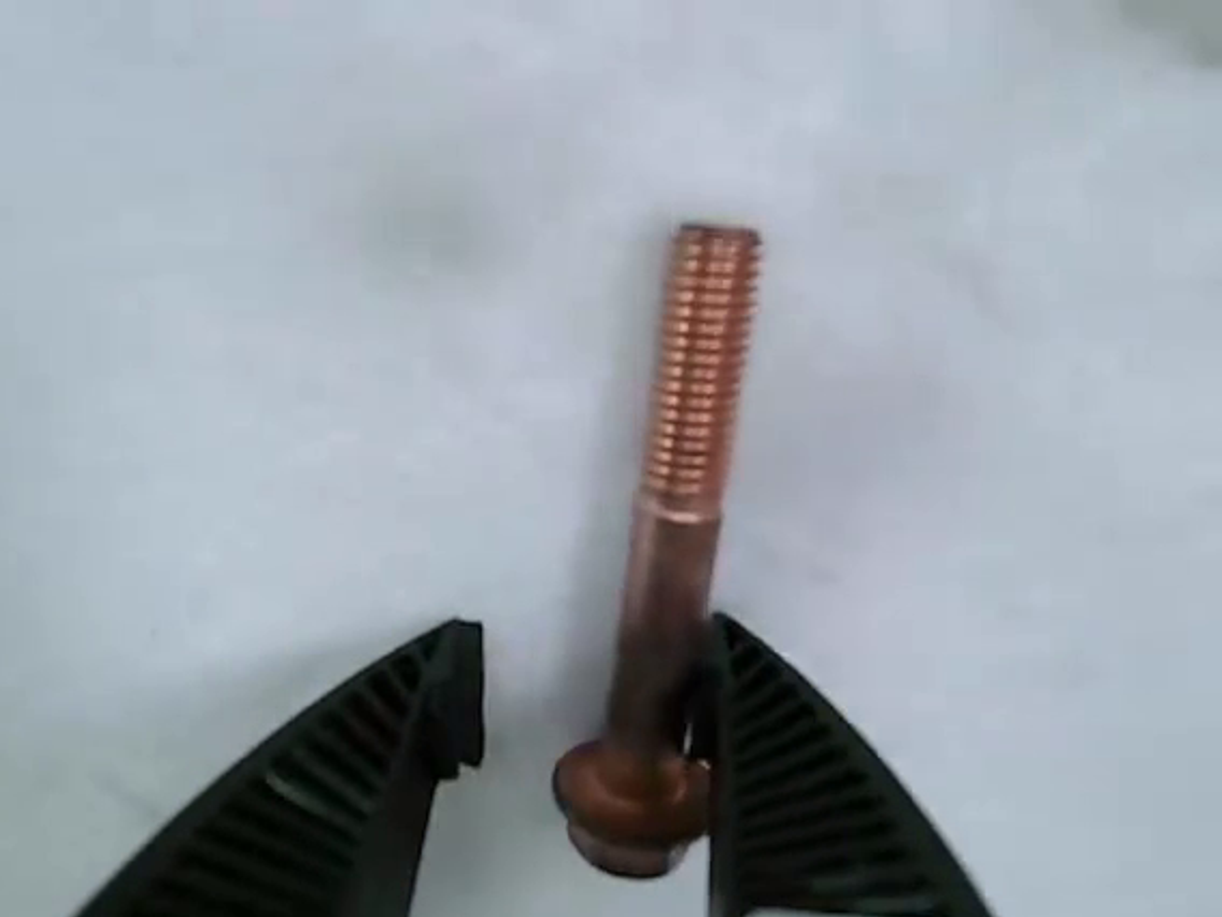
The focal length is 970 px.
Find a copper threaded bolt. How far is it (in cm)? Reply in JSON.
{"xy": [631, 797], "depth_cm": 12.0}
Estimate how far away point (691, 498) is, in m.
0.108
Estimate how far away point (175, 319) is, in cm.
10.4
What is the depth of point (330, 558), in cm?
11.6
